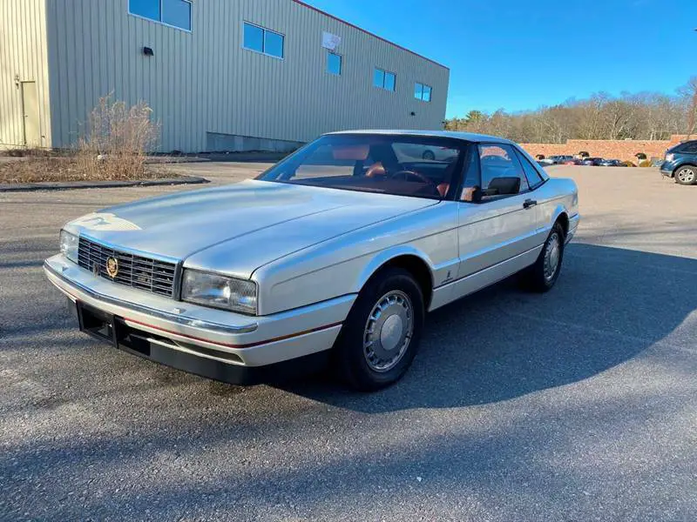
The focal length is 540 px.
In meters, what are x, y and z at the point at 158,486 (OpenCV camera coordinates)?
(-0.77, 0.92, 2.19)

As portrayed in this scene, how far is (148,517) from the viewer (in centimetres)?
202

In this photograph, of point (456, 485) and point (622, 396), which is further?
point (622, 396)

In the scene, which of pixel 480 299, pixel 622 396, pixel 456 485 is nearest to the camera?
pixel 456 485

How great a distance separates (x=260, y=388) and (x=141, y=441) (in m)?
0.74

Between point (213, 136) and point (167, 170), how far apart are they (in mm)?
9828

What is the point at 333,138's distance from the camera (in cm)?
463

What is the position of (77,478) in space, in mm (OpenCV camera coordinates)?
(-1107, 890, 2209)

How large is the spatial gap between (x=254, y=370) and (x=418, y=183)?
192 cm

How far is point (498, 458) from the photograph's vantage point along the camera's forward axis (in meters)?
2.50

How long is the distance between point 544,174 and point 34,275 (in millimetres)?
4912

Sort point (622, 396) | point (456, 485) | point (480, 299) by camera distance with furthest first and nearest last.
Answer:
point (480, 299) > point (622, 396) > point (456, 485)

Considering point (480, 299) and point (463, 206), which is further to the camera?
point (480, 299)

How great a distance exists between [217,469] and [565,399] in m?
1.98

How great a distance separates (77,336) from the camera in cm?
359

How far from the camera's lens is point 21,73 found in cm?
1731

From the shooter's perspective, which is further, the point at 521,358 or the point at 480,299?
the point at 480,299

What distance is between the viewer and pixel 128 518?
6.58 ft

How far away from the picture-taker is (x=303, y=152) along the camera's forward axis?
15.3ft

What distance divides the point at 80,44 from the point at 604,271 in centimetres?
1731

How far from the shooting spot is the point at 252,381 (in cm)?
249

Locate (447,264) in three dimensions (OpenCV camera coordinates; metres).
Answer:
(0.63, 0.02, 3.44)

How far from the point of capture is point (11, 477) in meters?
2.19
